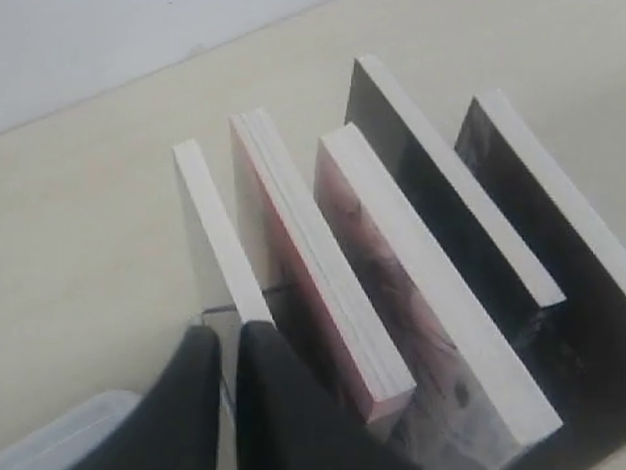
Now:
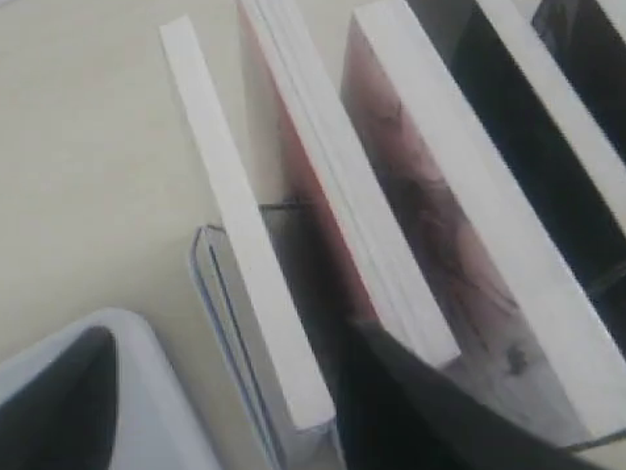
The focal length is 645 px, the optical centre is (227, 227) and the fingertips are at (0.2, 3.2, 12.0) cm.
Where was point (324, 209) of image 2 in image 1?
[307, 280]
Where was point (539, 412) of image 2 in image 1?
[481, 435]
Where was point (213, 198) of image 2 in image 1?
[219, 274]
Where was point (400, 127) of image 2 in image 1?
[360, 219]
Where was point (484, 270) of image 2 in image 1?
[431, 324]
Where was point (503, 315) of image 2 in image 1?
[448, 358]
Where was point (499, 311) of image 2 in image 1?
[445, 355]
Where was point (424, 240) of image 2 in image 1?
[385, 306]
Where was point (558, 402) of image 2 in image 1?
[492, 420]
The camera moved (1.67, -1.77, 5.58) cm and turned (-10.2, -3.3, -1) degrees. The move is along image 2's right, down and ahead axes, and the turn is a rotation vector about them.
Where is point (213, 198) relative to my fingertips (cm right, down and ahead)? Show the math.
Match in image 1: (219, 274)
Lens distortion: small
Corrected for the turn = (219, 274) rotated by (10.2, 3.3, 1) degrees = (256, 159)
Disparity in x = 256 - 213 = 43 px
Pixels from centre = 256 - 227 = 29 px
Depth = (focal length * move right - pixels from centre * move ahead) / disparity = (645 * 1.67 - 29 * 5.58) / 43 = (1077.15 - 161.82) / 43 = 915.33 / 43 = 21.3 cm
Right of the camera = (x - centre x) * depth / focal length = (213 - 227) * 21.3 / 645 = -0.5 cm
Down from the camera = (y - centre y) * depth / focal length = (198 - 227) * 21.3 / 645 = -1.0 cm
Offset = (right, down, depth) - fingertips = (-0.5, -1.0, 21.3) - (0.2, 3.2, 12.0) = (-0.7, -4.2, 9.3) cm
Between the fingers? no
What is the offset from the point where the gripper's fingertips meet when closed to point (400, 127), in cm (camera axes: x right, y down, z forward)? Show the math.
Match in image 1: (360, 219)
Lens distortion: small
Corrected for the turn = (360, 219) rotated by (10.2, 3.3, 1) degrees = (403, 104)
Disparity in y = 104 - 127 = -23 px
Pixels from centre = 104 - 227 = -123 px
Depth = (focal length * move down - pixels from centre * move ahead) / disparity = (645 * (-1.77) - (-123) * 5.58) / (-23) = (-1141.65 - (-686.34)) / (-23) = -455.31 / (-23) = 19.8 cm
Right of the camera = (x - centre x) * depth / focal length = (400 - 227) * 19.8 / 645 = 5.3 cm
Down from the camera = (y - centre y) * depth / focal length = (127 - 227) * 19.8 / 645 = -3.1 cm
Offset = (right, down, depth) - fingertips = (5.3, -3.1, 19.8) - (0.2, 3.2, 12.0) = (5.1, -6.3, 7.8) cm
Between the fingers? no
